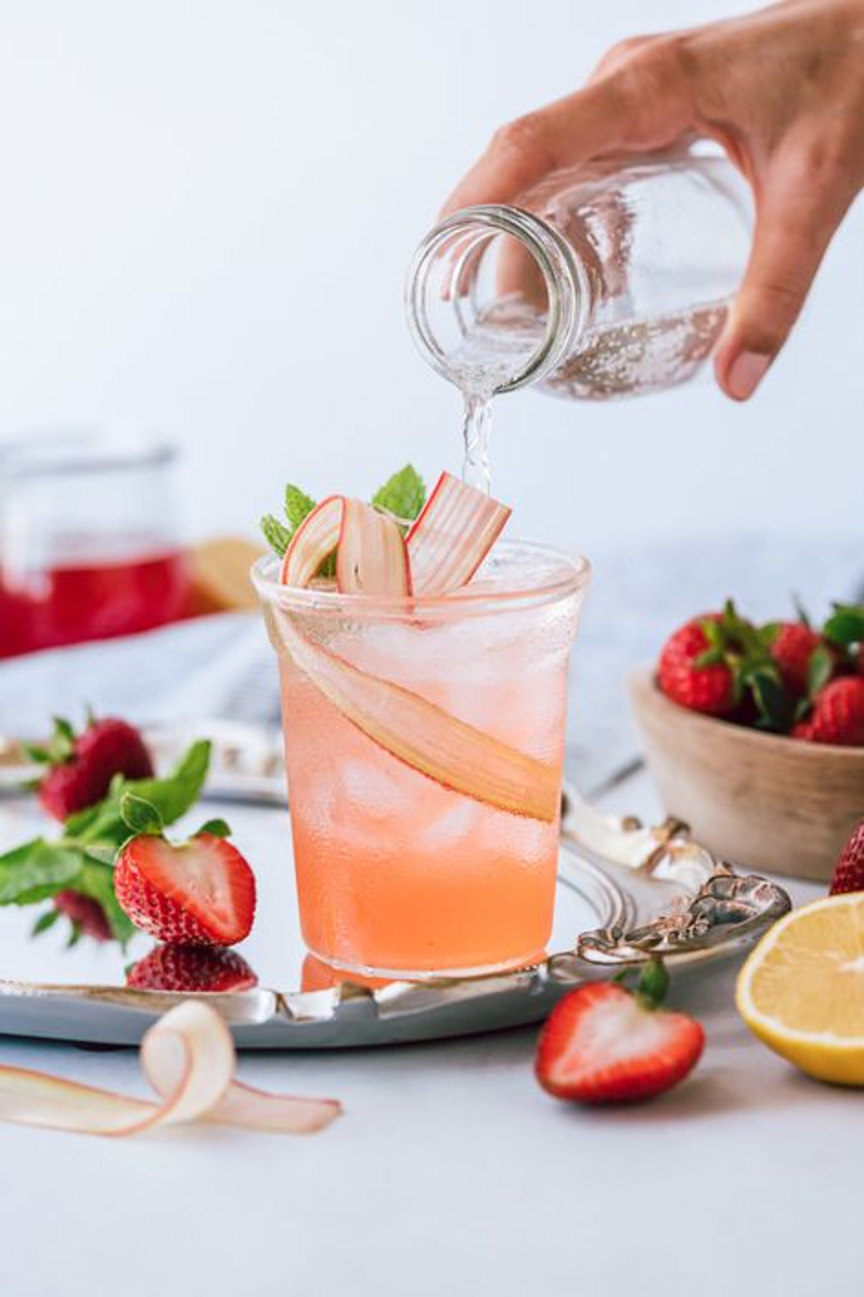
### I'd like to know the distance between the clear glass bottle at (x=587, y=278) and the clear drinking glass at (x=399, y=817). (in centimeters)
Around 15.8 cm, point to point.

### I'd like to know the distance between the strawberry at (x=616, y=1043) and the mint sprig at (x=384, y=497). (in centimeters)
Around 14.8 cm, point to point.

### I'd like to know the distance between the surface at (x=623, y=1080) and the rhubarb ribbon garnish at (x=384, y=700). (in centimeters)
Around 10.0 cm, point to point.

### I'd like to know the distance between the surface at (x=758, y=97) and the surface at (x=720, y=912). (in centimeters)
Around 22.1 cm, point to point.

